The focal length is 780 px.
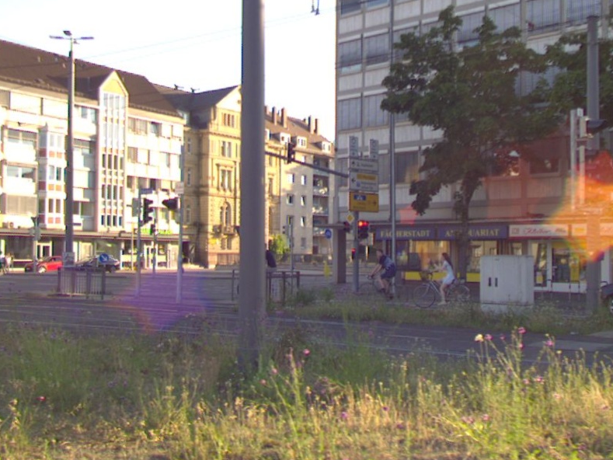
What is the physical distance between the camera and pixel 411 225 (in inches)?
1436

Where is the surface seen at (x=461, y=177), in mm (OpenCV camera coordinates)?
(6314, -2084, 31905)

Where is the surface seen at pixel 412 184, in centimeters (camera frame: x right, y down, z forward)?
(527, -221, 3891)

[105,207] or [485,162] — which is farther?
[105,207]

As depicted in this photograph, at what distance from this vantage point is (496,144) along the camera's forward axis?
31749mm

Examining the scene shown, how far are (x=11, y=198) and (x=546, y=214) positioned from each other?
5026 cm

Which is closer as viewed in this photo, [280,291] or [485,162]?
[280,291]

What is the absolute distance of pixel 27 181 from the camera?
235 feet

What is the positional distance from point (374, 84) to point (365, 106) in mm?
1196

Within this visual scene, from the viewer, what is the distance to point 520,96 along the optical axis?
35276 millimetres

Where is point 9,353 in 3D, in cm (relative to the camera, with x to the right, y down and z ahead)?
(-404, 164, 1044)

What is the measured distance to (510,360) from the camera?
1077 centimetres

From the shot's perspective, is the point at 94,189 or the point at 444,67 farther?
the point at 94,189

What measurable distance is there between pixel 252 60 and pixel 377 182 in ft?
92.9

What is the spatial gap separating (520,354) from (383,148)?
1150 inches

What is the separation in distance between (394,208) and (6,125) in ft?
153

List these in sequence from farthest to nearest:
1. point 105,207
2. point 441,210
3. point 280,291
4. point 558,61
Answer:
point 105,207 > point 441,210 > point 558,61 > point 280,291

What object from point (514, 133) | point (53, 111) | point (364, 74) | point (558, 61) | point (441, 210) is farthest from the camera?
point (53, 111)

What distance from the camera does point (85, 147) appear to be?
253 ft

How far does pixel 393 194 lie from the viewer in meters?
39.6

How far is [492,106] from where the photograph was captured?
29055 mm

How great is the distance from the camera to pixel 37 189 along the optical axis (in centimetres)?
7108

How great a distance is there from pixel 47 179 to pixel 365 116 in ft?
135
